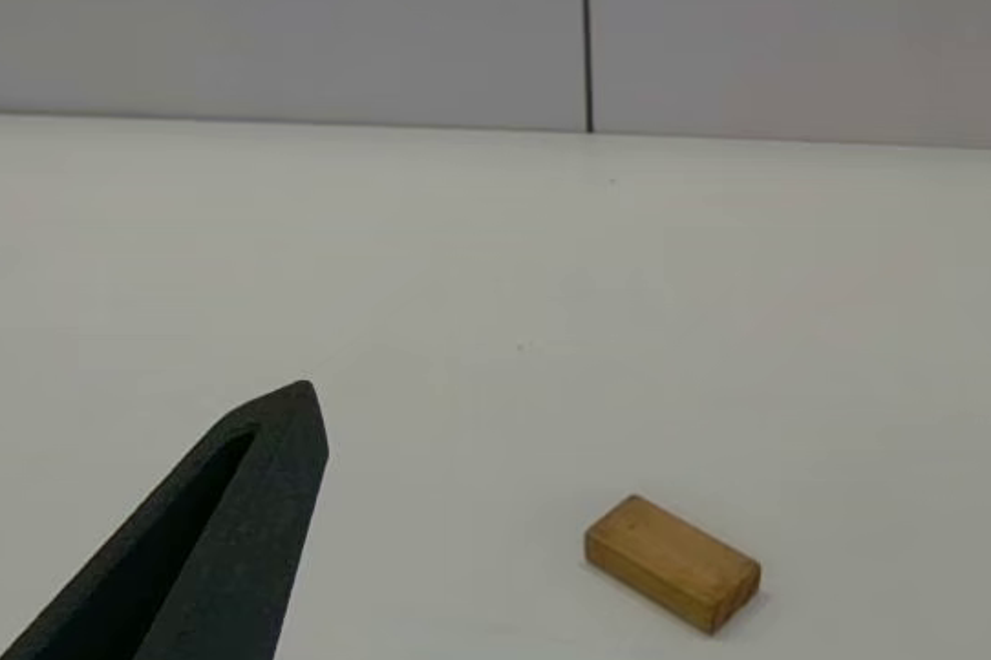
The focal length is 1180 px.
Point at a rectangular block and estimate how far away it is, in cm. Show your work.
Location: (651, 551)
Opposite edges: (597, 522), (744, 603)
Apparent size = sqrt((744 - 597)**2 + (603 - 522)**2) = 168 px
Actual size ~ 6.3 cm
Depth = focal length * actual size / apparent size = 1180 * 6.3 / 168 = 44.2 cm
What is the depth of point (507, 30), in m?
0.670
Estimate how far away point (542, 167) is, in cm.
69.2
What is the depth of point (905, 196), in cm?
67.0
